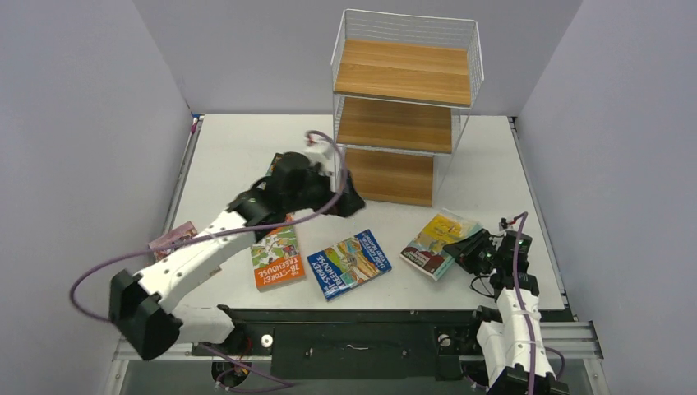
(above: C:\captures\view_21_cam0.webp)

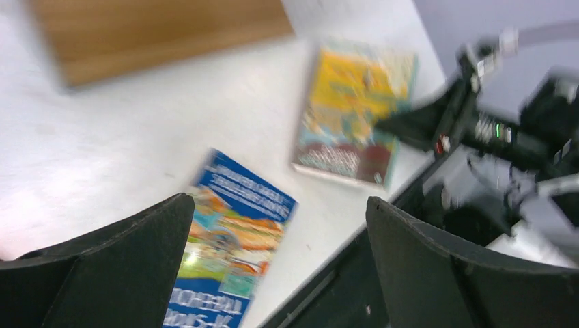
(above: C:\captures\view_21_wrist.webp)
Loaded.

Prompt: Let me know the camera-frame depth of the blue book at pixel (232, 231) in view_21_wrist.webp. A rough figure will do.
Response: 346 millimetres

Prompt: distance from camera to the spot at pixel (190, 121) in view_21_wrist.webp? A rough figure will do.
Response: 359 millimetres

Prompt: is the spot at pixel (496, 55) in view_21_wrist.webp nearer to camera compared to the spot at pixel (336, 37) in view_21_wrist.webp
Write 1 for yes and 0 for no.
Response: 1

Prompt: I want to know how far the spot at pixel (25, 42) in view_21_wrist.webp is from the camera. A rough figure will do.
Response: 287 millimetres

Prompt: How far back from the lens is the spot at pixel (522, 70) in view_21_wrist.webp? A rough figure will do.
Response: 551 millimetres

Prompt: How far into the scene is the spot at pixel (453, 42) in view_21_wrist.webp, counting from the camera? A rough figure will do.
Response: 605 millimetres

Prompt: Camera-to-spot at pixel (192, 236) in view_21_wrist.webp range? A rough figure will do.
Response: 323 millimetres

